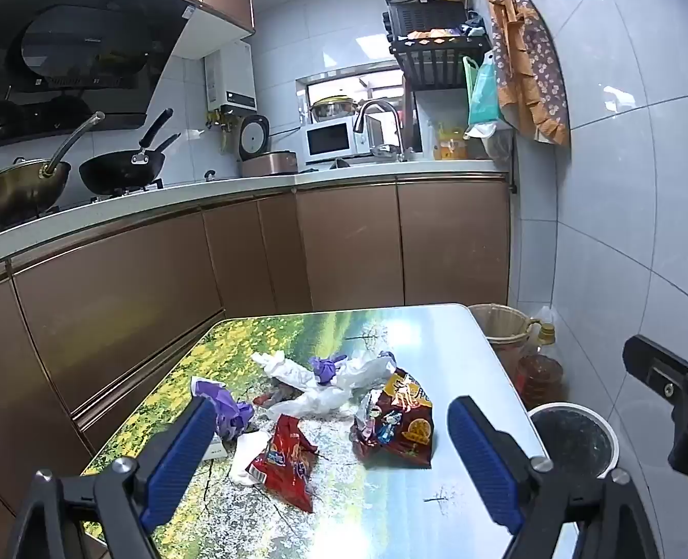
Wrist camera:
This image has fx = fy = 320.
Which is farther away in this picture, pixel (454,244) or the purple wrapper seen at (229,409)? pixel (454,244)
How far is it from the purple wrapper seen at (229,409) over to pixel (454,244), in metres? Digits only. 1.110
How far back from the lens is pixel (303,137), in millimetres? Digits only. 1820
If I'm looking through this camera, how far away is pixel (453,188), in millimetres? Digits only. 1156
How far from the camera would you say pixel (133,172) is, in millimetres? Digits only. 792
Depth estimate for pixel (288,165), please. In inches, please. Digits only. 66.4
